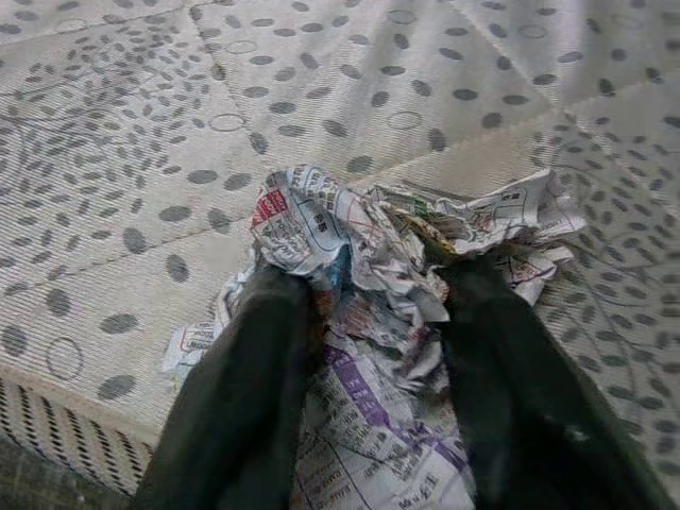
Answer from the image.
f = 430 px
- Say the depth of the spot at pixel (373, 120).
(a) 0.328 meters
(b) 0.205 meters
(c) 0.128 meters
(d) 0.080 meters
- (c) 0.128 meters
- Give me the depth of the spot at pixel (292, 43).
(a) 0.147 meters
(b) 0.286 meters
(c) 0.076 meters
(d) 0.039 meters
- (a) 0.147 meters
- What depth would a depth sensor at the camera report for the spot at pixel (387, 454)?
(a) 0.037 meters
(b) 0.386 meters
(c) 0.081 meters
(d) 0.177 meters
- (c) 0.081 meters
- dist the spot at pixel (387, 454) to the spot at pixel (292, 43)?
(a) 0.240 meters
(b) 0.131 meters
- (b) 0.131 meters
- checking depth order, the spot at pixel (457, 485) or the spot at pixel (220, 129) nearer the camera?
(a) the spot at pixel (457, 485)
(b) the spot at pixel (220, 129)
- (a) the spot at pixel (457, 485)
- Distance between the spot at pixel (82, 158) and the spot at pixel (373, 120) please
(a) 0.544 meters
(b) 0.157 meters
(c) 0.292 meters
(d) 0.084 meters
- (d) 0.084 meters
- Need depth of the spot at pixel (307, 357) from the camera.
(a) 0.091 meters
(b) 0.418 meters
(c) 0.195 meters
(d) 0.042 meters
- (a) 0.091 meters
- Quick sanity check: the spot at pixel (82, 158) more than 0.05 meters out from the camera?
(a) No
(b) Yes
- (b) Yes
